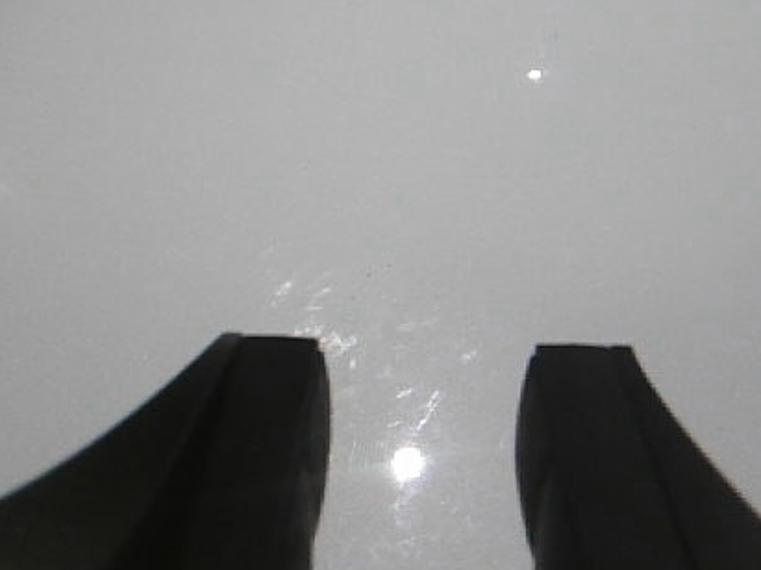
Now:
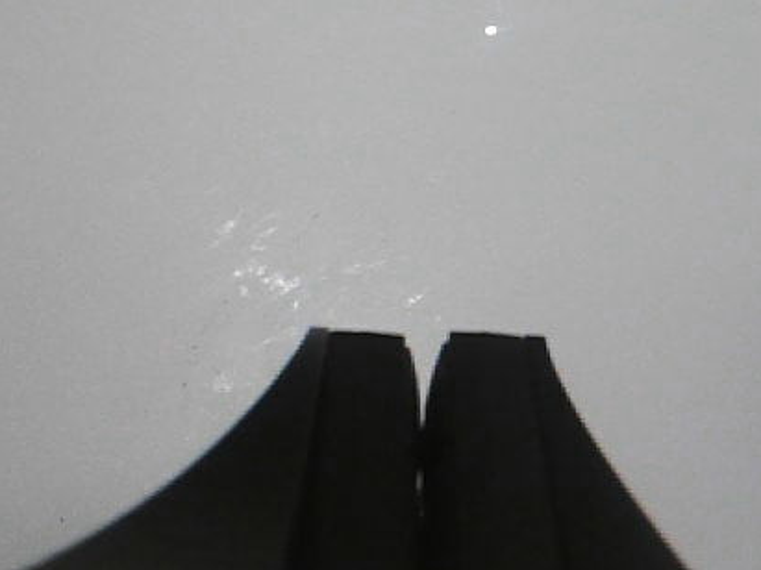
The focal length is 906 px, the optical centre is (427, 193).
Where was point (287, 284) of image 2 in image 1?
[344, 343]
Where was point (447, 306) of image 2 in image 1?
[503, 360]
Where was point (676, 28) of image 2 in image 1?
[721, 71]
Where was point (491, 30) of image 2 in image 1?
[535, 77]
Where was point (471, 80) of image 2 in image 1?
[517, 132]
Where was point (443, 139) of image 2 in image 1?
[492, 192]
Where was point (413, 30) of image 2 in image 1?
[458, 85]
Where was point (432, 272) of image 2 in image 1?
[486, 327]
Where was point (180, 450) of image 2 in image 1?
hidden
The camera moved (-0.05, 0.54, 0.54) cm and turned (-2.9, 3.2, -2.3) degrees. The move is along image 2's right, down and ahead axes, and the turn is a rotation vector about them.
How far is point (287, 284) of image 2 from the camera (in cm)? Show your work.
Match in image 1: (344, 343)
Lens distortion: small
Corrected for the turn = (344, 343) rotated by (2.9, -3.2, 2.3) degrees = (288, 293)
Parallax in y = 293 - 284 = 9 px, too small to triangulate
Estimated depth ≈ 47.1 cm
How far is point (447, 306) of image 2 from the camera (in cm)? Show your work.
Match in image 1: (503, 360)
Lens distortion: small
Corrected for the turn = (503, 360) rotated by (2.9, -3.2, 2.3) degrees = (446, 314)
Parallax in y = 314 - 306 = 8 px, too small to triangulate
Estimated depth ≈ 45.7 cm
